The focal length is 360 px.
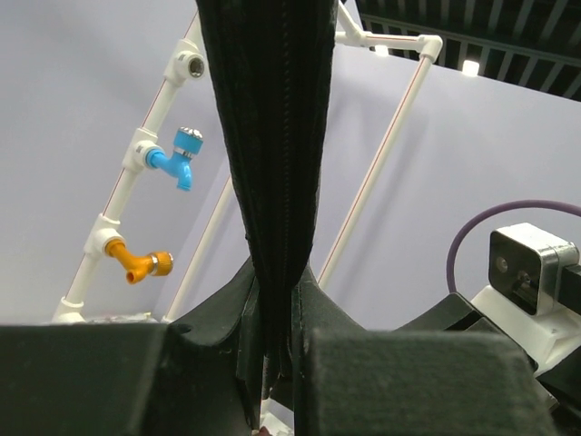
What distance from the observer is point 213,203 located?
1.049 meters

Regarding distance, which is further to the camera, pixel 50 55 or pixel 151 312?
pixel 151 312

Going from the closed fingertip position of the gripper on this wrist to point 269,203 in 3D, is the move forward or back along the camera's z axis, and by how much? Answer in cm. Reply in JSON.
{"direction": "back", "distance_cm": 6.3}

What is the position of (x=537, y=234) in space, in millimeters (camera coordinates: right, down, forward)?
(141, 7, 202)

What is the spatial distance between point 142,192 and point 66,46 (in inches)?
13.48

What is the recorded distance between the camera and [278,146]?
0.078 m

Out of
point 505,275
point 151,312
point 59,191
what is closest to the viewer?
point 505,275

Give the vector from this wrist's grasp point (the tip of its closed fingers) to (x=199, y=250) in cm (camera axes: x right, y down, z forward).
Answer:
(-24.8, 5.7, 81.6)

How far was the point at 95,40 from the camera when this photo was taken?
64.8 centimetres

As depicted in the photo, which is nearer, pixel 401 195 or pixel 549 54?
pixel 401 195

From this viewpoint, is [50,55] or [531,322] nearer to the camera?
[531,322]

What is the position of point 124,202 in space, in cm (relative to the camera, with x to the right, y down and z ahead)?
(-26.5, -3.2, 55.8)

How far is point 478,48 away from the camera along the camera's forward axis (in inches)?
98.83

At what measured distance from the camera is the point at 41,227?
0.702 metres

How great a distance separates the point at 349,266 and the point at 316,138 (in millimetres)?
813

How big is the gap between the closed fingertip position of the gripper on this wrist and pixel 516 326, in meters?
0.152

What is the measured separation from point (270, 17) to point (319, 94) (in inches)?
0.71

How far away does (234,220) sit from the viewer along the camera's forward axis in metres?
1.022

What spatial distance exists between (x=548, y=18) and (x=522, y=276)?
8.440 feet

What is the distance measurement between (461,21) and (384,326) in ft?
7.724

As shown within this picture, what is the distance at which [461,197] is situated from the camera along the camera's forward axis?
79.1 centimetres

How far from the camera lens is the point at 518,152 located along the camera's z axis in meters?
0.756

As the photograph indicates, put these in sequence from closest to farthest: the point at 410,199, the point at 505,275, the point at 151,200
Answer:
the point at 505,275
the point at 410,199
the point at 151,200

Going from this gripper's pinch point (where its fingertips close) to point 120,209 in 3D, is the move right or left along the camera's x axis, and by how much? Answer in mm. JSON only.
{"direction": "left", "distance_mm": 266}

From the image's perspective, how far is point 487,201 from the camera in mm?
770

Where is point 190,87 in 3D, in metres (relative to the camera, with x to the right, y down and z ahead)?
(-0.247, -0.324, 0.852)

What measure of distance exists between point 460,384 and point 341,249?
70.8 centimetres
